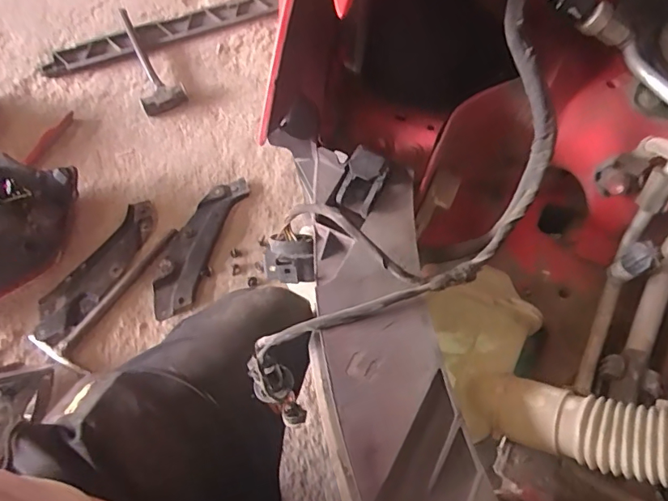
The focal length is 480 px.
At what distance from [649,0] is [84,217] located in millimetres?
1003

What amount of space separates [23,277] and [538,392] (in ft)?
3.14

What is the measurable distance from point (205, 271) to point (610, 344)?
0.74 metres

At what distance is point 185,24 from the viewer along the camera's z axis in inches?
50.12

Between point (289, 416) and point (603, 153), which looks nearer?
point (603, 153)

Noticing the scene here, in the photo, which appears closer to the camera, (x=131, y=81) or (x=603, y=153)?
(x=603, y=153)

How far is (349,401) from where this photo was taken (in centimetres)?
29.3

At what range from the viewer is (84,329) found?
0.89 meters

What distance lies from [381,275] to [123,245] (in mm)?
822

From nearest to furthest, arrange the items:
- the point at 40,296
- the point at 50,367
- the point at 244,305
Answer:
the point at 244,305 → the point at 50,367 → the point at 40,296

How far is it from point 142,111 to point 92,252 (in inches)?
14.28

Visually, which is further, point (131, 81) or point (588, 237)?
point (131, 81)

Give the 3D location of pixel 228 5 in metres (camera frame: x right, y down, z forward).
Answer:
(-0.286, -0.667, 1.302)

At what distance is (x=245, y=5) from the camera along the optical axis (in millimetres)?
1291

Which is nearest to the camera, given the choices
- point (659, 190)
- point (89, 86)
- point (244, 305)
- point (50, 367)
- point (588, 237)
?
point (659, 190)

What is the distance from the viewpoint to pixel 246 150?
1.09m

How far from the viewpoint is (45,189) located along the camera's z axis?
939mm

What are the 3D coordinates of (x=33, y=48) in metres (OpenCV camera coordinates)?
(-0.789, -0.530, 1.251)

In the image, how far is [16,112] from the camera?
3.732 feet

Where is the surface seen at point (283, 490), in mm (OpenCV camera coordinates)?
(-80, 382, 770)

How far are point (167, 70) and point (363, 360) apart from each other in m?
1.16

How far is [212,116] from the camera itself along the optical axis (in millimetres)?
1152

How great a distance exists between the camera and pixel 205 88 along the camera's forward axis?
1.20 m
